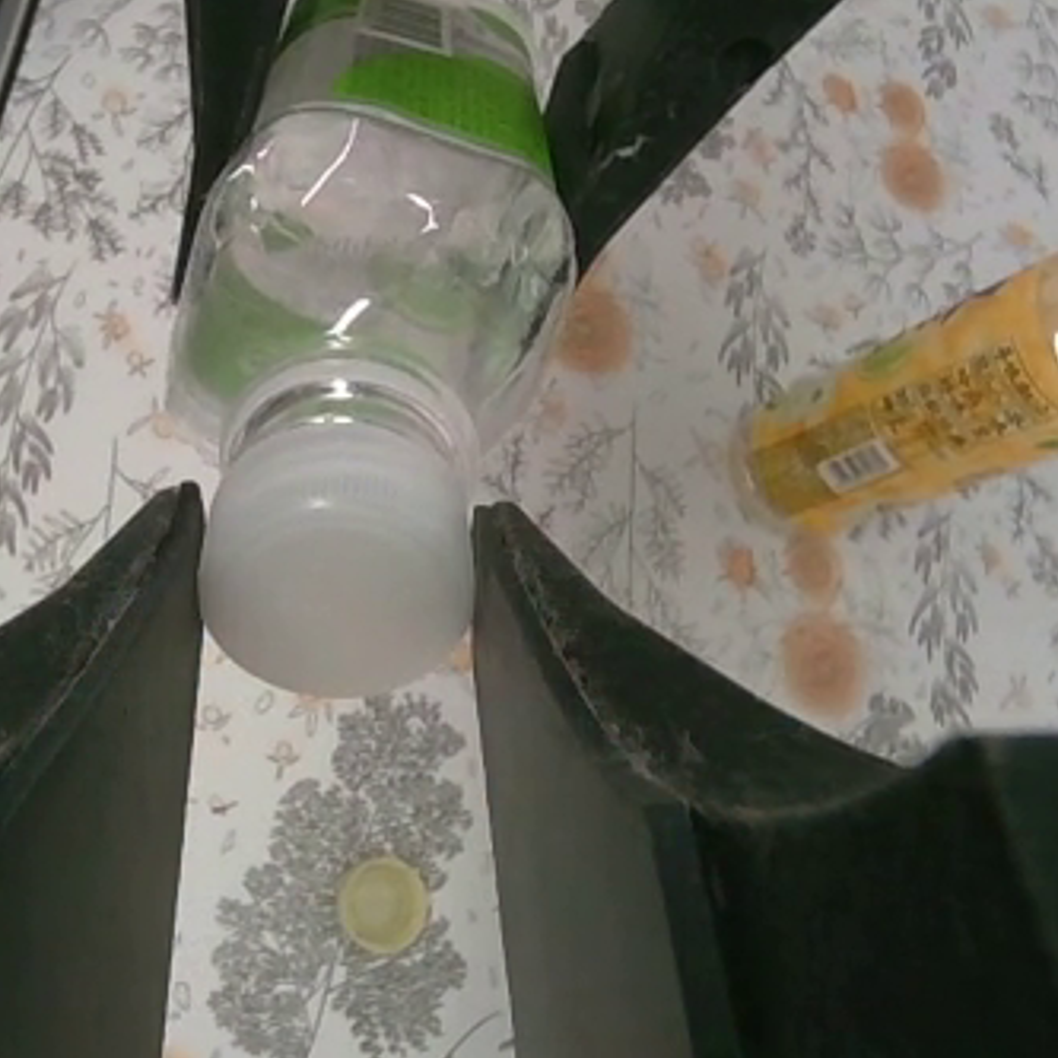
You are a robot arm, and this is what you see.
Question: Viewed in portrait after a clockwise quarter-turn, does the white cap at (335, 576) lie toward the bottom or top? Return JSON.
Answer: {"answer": "top"}

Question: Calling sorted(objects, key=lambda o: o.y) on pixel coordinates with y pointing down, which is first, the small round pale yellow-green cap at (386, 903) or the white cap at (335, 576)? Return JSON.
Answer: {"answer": "the white cap"}

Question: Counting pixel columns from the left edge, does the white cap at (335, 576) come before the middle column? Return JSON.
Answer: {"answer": "yes"}

